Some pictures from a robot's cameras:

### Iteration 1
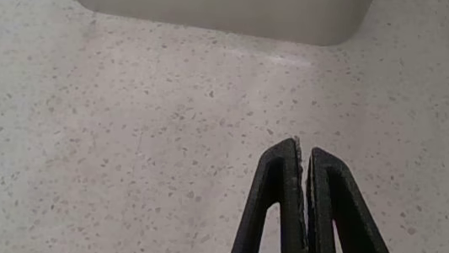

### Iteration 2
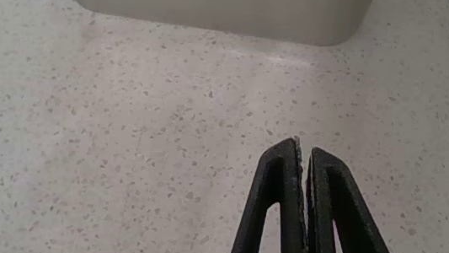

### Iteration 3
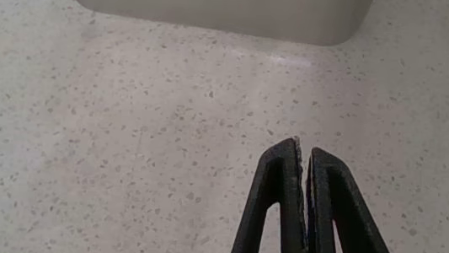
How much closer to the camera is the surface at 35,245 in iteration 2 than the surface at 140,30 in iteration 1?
6.7 cm
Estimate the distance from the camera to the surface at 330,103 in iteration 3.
approximately 30.8 cm
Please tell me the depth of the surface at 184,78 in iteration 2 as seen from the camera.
approximately 32.1 cm
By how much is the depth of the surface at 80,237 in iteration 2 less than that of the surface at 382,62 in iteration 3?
4.3 cm
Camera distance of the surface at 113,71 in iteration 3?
approximately 32.5 cm
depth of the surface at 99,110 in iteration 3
approximately 31.0 cm
